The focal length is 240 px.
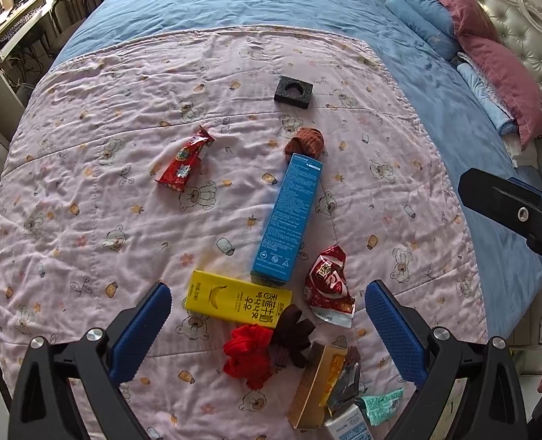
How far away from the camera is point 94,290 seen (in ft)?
0.868

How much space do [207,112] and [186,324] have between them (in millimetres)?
346

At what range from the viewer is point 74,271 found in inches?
10.34

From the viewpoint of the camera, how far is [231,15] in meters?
0.540

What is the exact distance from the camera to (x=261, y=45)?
1.574ft

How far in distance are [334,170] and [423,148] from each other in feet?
0.833

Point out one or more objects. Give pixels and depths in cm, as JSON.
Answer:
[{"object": "gold box", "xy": [316, 386], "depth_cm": 24.7}, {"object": "black foam block", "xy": [293, 91], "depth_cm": 43.3}, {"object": "yellow carton", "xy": [238, 302], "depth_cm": 26.5}, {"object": "pink bear-print quilt", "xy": [91, 190], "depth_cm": 30.6}, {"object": "torn red wrapper", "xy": [330, 288], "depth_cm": 28.8}, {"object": "brown sock ball", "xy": [304, 142], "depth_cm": 34.5}]

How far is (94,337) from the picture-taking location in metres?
0.065

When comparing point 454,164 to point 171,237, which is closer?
point 171,237

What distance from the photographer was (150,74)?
396 millimetres

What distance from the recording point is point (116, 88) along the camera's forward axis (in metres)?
0.373

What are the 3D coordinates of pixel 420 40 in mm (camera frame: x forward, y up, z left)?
(813, 944, -797)

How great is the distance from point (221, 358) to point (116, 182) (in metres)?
0.301

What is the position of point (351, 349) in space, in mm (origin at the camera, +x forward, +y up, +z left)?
(285, -180, -112)

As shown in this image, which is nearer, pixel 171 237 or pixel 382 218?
pixel 171 237

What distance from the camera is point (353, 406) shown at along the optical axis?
0.813 feet

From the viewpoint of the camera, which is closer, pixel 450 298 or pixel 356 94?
pixel 450 298

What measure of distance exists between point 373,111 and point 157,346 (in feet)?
1.916
